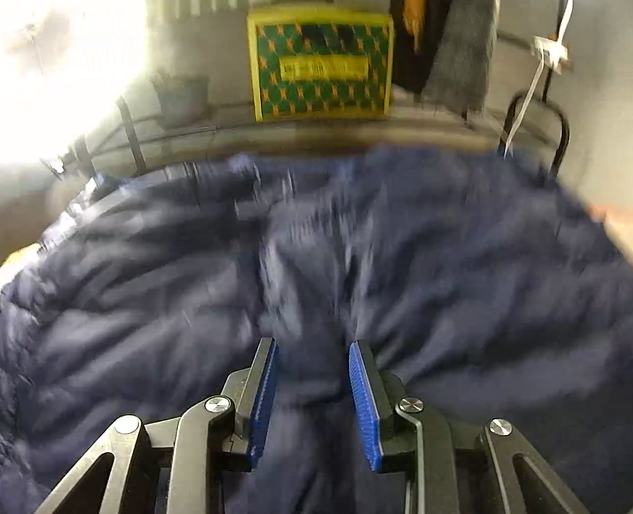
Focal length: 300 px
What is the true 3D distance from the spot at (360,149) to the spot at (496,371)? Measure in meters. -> 0.738 m
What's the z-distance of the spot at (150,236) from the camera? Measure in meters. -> 0.187 m
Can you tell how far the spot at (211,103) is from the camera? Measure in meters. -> 0.729 m
